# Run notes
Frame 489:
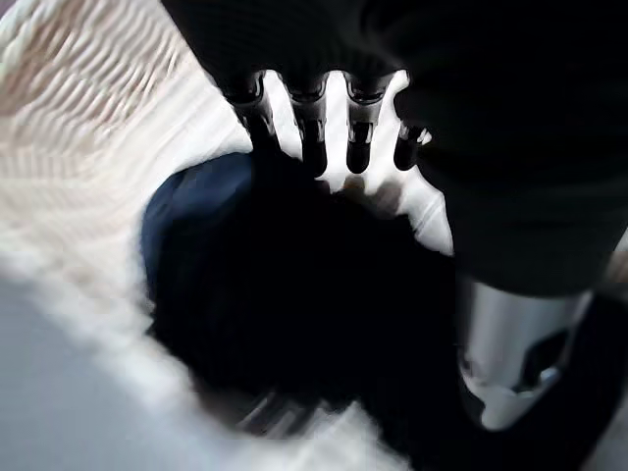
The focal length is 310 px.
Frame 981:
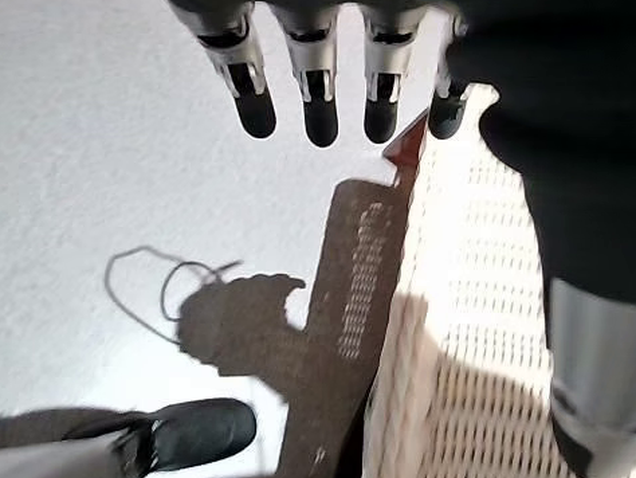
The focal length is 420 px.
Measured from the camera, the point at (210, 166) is 0.543 metres away.
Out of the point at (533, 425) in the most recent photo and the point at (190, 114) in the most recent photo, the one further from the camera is the point at (190, 114) in the most recent photo.
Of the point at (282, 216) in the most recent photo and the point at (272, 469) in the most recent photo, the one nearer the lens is the point at (272, 469) in the most recent photo.
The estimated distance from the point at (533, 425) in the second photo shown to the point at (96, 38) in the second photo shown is 0.635 metres.
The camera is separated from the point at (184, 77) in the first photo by 0.224 metres.
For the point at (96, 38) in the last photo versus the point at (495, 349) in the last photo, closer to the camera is the point at (495, 349) in the last photo.
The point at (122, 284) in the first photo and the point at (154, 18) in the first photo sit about 0.176 metres from each other.
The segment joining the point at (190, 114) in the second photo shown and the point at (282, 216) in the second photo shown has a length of 0.179 metres.
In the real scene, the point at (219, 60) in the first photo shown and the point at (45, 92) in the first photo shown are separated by 0.187 metres, point to point.
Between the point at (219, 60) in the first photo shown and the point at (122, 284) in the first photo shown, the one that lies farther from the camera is the point at (122, 284) in the first photo shown.
